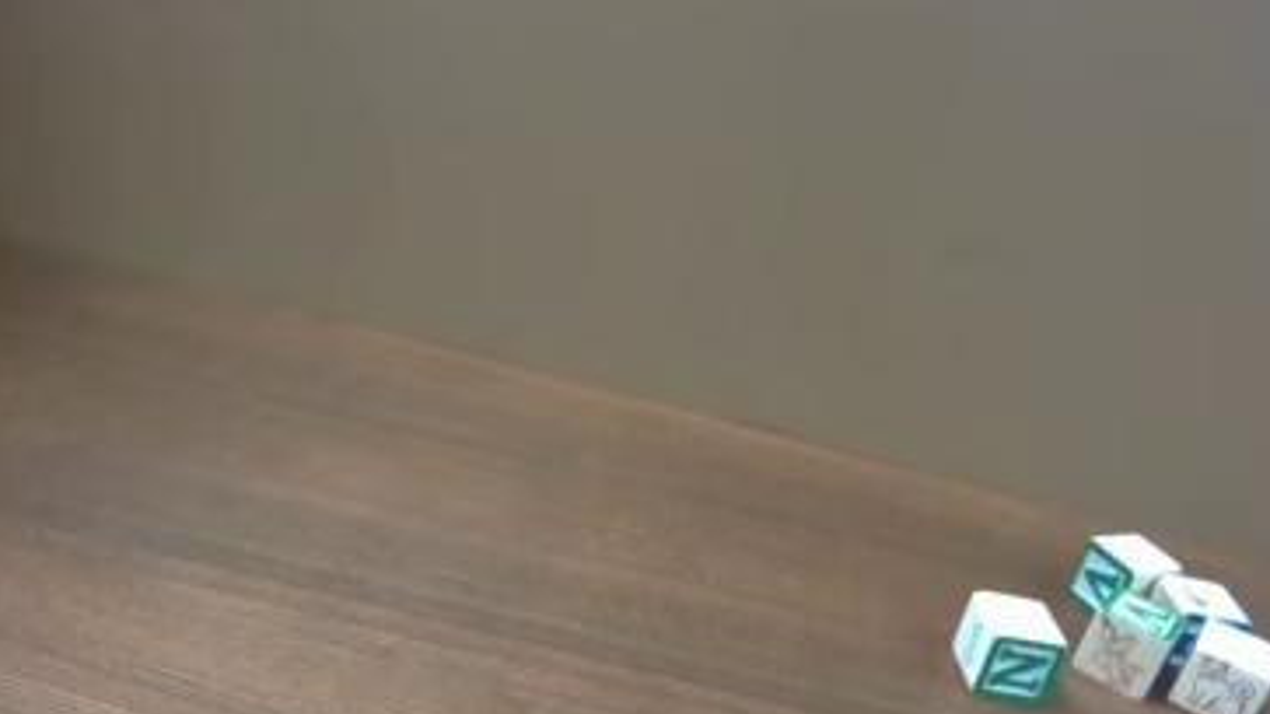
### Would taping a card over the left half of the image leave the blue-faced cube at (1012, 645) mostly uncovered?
yes

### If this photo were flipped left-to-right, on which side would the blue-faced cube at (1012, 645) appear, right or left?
left

